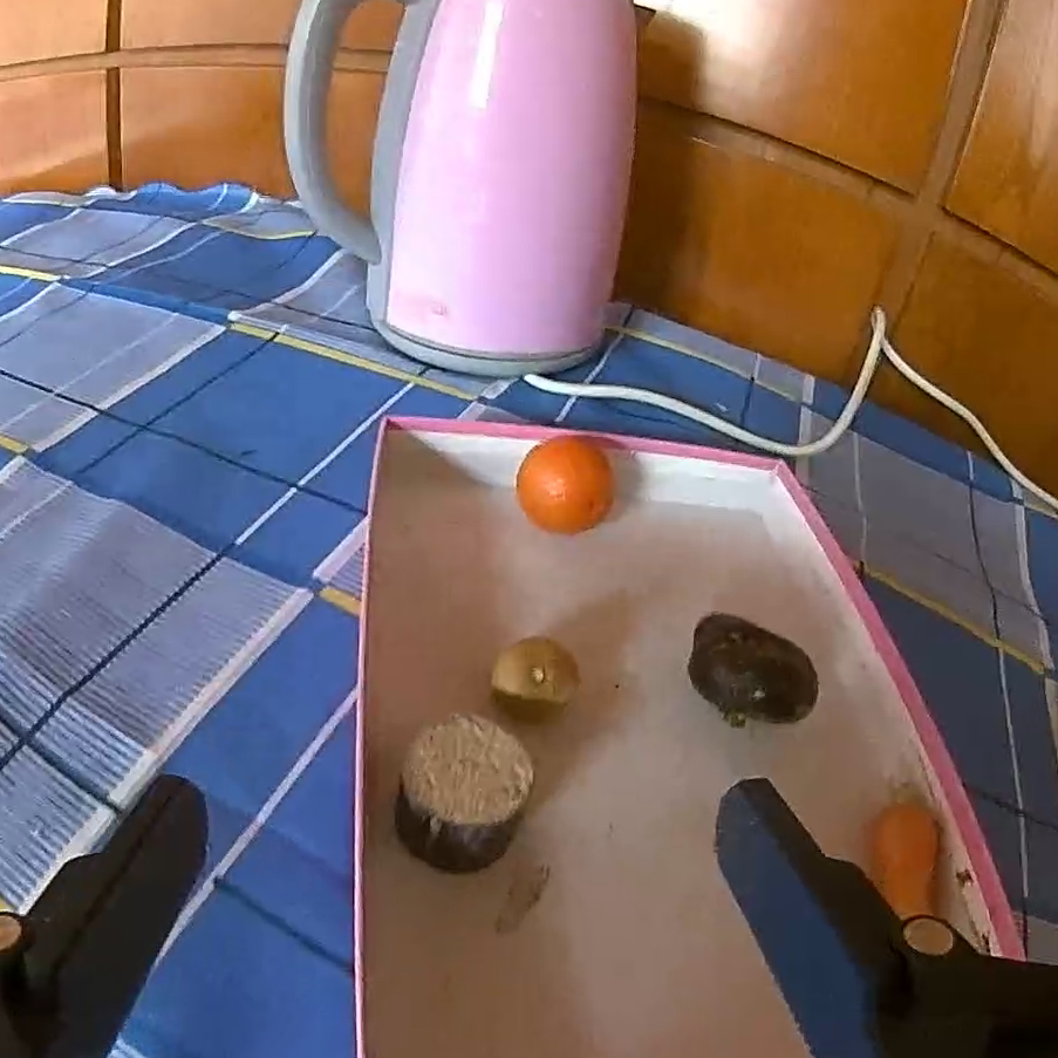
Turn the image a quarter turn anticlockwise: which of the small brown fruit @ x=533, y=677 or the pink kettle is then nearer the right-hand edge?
the small brown fruit
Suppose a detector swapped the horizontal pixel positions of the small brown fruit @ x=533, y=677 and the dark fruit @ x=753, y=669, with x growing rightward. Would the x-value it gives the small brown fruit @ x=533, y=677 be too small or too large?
too large
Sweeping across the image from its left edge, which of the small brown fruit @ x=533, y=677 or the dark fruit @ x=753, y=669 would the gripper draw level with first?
the small brown fruit
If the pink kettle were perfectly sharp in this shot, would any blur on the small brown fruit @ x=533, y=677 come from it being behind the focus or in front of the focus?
in front of the focus
